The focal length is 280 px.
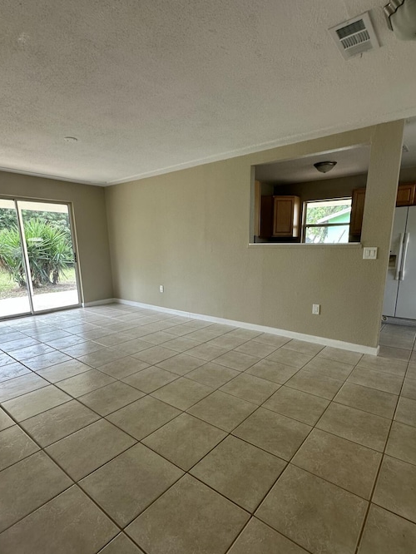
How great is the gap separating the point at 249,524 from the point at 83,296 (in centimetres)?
552

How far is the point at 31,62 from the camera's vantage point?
2087mm

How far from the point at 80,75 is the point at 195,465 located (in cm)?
275

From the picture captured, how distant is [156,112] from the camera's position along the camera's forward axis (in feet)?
9.20

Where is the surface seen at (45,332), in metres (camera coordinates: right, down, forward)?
(-2.44, 0.86, 4.19)

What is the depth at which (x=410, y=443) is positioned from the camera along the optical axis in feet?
5.54

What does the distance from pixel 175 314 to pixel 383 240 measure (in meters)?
3.44

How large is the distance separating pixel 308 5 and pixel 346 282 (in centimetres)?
248

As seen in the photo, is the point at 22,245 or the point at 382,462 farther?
the point at 22,245

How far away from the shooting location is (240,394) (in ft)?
7.59

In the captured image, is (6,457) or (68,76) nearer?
(6,457)

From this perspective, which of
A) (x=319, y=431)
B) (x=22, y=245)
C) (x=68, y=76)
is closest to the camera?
(x=319, y=431)

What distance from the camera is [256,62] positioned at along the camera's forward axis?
2089mm

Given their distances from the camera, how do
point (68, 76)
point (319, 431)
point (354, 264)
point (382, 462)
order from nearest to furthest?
point (382, 462), point (319, 431), point (68, 76), point (354, 264)

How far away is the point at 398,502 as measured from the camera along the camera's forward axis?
1280 mm

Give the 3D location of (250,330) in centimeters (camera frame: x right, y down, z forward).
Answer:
(63, 82, 411)

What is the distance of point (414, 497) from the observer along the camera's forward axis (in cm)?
130

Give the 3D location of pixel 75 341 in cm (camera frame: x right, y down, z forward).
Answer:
(-179, 90, 375)

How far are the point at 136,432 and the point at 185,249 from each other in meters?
3.35

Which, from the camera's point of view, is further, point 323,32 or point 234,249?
point 234,249

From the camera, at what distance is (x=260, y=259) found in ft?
13.0

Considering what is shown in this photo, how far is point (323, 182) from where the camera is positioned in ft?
17.9

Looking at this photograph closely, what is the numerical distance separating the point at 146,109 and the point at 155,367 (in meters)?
2.45
